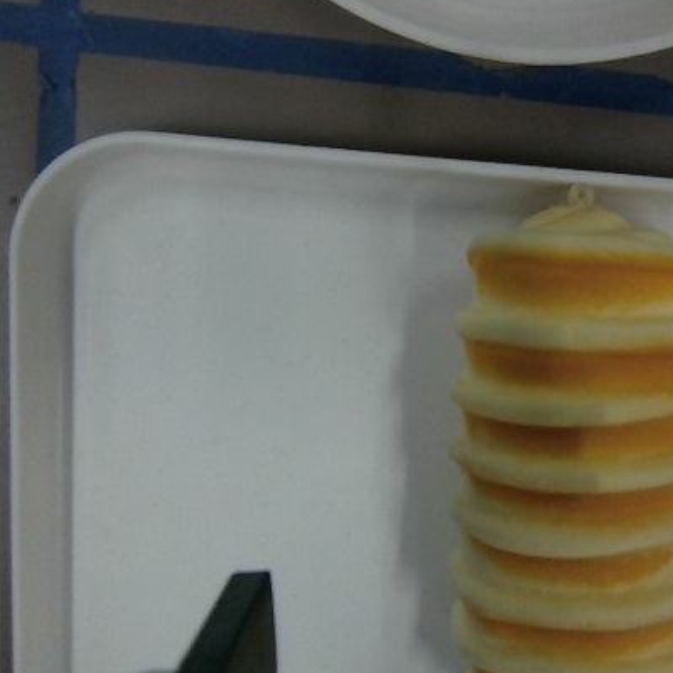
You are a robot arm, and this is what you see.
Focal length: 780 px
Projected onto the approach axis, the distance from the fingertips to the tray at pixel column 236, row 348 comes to 60 millimeters.
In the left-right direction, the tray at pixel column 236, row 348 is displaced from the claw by 70 millimeters left.
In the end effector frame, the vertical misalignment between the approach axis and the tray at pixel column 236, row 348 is 38 millimeters up.
